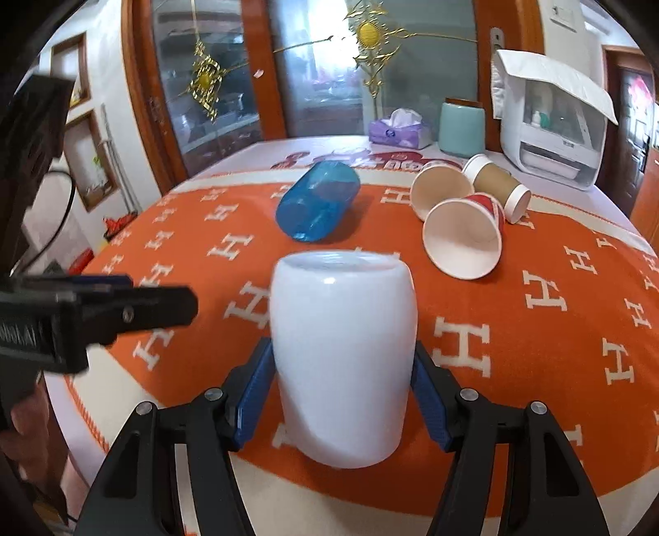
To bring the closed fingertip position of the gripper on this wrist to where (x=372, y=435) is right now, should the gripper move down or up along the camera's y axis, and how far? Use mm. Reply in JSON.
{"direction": "down", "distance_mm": 27}

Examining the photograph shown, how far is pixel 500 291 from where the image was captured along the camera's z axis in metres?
0.20

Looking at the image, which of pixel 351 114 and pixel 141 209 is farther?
pixel 141 209

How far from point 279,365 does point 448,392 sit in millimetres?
68

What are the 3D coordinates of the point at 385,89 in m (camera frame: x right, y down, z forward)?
(0.133, -0.574, 0.578)

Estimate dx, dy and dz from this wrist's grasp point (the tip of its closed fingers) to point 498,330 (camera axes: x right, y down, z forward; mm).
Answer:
(126, 1, 42)

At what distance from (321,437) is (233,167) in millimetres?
661

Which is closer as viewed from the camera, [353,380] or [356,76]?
[353,380]

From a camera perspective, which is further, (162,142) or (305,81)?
(162,142)

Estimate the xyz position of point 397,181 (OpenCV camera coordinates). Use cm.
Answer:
(9.2, -16.4, 37.9)

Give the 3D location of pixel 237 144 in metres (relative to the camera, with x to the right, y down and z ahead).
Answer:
(-0.517, -0.699, 1.061)

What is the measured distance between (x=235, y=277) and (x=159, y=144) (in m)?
1.27

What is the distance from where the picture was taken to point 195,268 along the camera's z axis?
0.27 meters

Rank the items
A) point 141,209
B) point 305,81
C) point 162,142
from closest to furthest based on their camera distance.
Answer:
point 305,81, point 162,142, point 141,209

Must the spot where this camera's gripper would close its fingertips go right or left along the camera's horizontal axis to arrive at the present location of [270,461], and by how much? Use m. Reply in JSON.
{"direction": "left", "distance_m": 0.044}

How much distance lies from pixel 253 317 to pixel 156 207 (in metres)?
0.50

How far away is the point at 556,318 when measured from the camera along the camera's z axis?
0.546 feet

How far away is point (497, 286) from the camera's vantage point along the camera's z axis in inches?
8.00

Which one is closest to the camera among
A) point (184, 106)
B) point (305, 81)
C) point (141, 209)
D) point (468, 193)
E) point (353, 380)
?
point (353, 380)

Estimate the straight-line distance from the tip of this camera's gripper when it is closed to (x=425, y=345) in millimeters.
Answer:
76

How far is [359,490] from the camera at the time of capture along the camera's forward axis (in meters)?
0.11

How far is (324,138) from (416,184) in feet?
1.77

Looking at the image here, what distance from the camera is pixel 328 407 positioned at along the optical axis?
0.290ft

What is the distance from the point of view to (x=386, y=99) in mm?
605

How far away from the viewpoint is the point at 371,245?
263 millimetres

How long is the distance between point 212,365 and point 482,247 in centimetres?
24.3

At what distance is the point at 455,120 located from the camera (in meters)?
0.43
